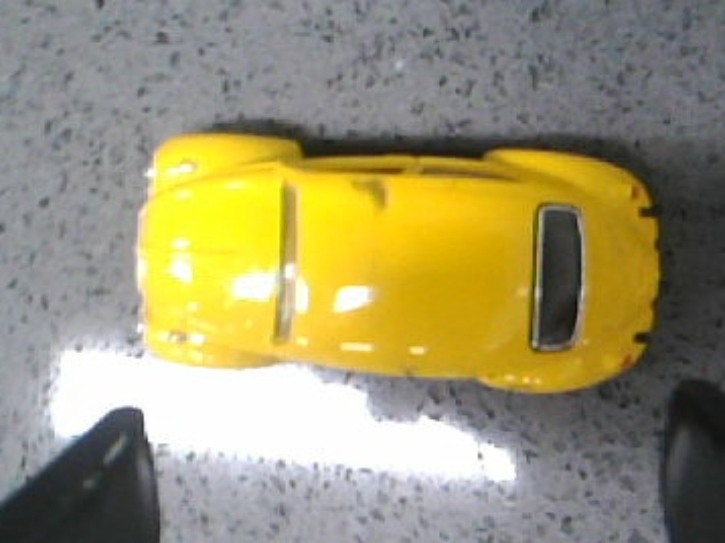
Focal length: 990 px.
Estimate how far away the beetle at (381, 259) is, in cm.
19.2
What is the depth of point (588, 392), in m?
0.211
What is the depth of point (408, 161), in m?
0.199
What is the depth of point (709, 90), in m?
0.208
